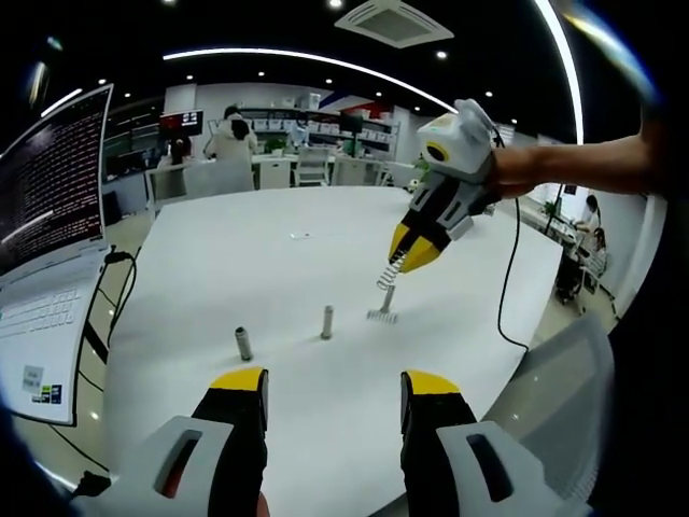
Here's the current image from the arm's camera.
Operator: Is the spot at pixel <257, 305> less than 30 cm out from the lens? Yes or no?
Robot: no
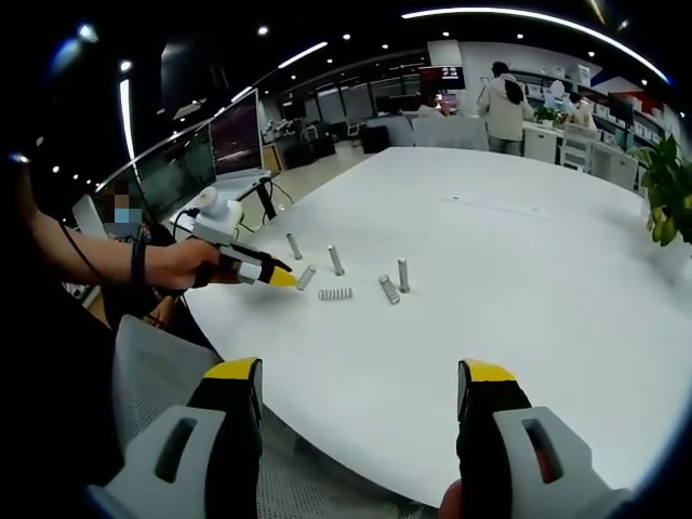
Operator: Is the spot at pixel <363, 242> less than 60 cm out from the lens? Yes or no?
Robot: yes
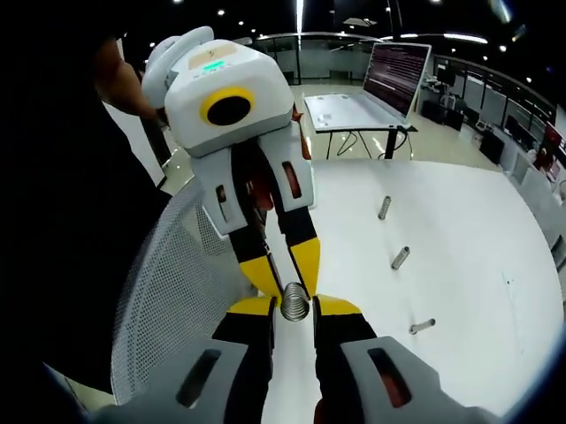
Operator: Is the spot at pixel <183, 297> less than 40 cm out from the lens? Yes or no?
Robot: yes
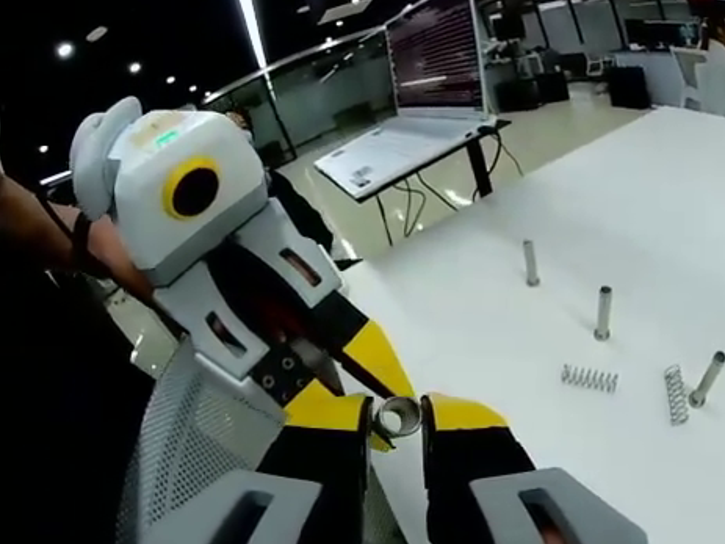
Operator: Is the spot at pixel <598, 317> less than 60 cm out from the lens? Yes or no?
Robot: yes
